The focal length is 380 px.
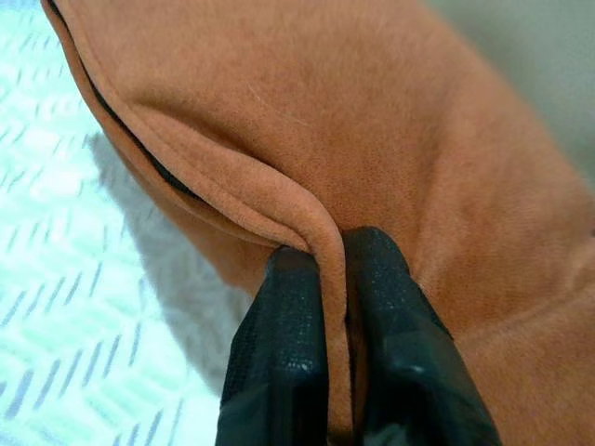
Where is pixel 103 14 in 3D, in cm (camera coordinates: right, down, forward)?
(-7.0, -7.5, 13.4)

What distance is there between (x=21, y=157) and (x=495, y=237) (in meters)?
0.43

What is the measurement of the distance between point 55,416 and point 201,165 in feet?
0.82

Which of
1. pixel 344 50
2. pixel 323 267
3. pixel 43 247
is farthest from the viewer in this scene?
pixel 43 247

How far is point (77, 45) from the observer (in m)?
0.13

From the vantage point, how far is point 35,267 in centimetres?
30.8

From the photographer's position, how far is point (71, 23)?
0.14 metres

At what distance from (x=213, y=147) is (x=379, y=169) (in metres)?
0.04

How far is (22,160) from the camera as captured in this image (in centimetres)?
37.2

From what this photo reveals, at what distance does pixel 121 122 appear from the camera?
0.12m

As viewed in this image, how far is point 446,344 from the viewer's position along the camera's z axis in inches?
2.39

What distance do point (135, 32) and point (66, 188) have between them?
29.4cm

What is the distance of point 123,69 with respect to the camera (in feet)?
0.39

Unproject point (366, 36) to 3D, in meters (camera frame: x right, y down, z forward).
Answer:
(0.018, -0.052, 0.104)

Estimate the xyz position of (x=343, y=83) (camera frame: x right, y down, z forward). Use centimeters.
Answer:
(1.2, -3.8, 10.2)

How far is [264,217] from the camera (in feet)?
0.28

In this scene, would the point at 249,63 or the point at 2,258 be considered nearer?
the point at 249,63

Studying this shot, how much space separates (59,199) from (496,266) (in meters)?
0.38

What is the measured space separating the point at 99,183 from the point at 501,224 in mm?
369

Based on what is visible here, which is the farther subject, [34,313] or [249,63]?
[34,313]

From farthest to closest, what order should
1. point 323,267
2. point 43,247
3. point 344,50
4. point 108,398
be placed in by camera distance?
1. point 43,247
2. point 108,398
3. point 344,50
4. point 323,267

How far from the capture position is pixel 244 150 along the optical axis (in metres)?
0.10
